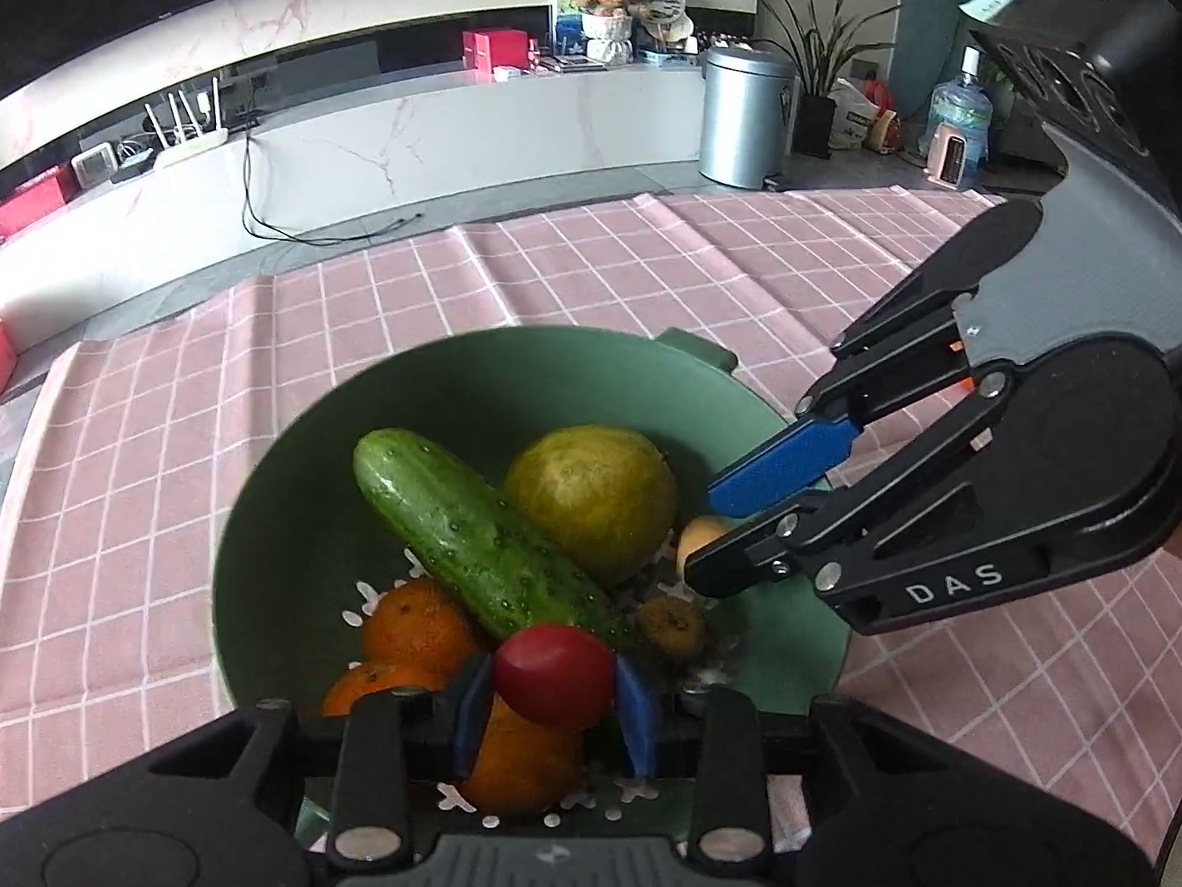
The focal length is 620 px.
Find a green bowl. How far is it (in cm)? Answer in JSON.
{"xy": [301, 555], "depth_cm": 21.4}
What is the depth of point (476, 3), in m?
1.29
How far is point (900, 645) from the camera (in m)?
0.24
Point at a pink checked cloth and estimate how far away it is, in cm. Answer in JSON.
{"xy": [703, 255], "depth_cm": 44.1}
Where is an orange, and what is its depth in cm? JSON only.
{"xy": [528, 766], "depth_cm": 17.9}
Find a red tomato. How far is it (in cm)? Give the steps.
Location: (550, 672)
Endpoints: (553, 624), (553, 728)
Apparent size = 728 - 624 = 104 px
Real size ~ 2.6 cm
Depth = focal length * real size / apparent size = 620 * 2.6 / 104 = 15.5 cm
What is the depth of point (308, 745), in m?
0.09
